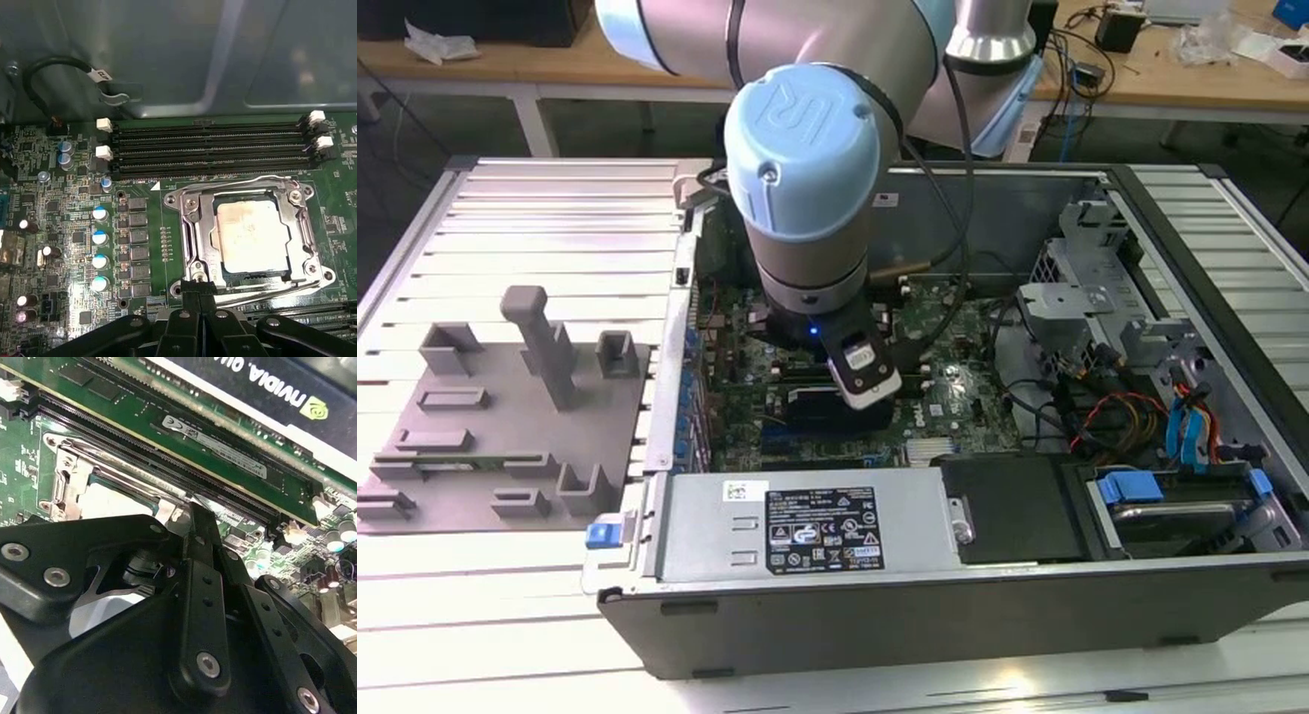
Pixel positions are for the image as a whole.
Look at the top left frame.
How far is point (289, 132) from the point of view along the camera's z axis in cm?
21.8

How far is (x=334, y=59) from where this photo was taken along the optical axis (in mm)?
179

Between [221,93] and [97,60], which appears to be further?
[221,93]

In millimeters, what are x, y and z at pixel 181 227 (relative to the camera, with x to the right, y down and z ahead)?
(2, 31, 187)

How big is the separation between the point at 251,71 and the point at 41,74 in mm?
125

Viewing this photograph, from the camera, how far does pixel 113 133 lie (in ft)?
0.65

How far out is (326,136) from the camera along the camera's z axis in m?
0.22

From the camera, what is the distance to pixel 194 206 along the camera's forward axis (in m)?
0.19

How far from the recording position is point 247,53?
168 mm

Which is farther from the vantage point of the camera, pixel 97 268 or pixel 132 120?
pixel 132 120

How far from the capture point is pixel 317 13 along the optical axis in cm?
14.6

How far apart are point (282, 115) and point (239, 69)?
0.210 ft

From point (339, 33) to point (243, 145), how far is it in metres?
0.09

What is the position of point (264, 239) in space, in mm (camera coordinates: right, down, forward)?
(54, 38, 182)

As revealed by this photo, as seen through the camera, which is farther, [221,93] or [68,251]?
[221,93]

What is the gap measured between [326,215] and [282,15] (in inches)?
5.07

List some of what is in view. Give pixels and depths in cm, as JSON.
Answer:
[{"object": "motherboard socket", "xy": [249, 239], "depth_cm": 18.1}, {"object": "green motherboard", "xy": [77, 187], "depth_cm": 19.5}]

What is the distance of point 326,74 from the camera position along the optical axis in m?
0.19
